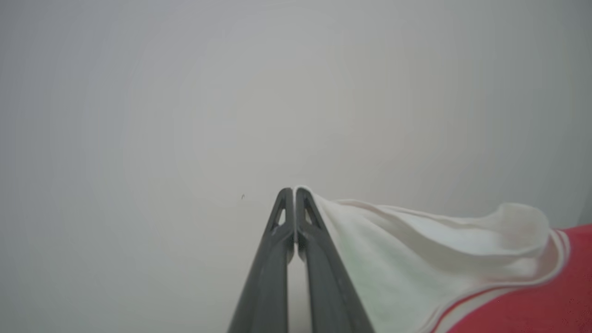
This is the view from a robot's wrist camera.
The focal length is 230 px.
**Question:** what is distance between the surface at (103, 159) and the surface at (182, 142)
In m, please. Format: JSON
**Answer:** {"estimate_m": 0.135}

**Question:** Range to the surface at (249, 110) (m)? Format: JSON
**Answer:** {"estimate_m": 0.434}

**Question:** What depth does the camera see the surface at (194, 138) at (m)? Format: JSON
**Answer:** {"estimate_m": 0.421}

**Question:** What is the direct line distance between the surface at (194, 138) and the surface at (249, 110) (m)? Format: JSON
**Answer:** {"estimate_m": 0.113}

**Question:** What's the camera depth reading for the surface at (103, 159) (m)? Format: JSON
**Answer:** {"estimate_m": 0.389}

**Question:** Estimate depth: the surface at (182, 142). In m, please. Format: JSON
**Answer:** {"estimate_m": 0.417}

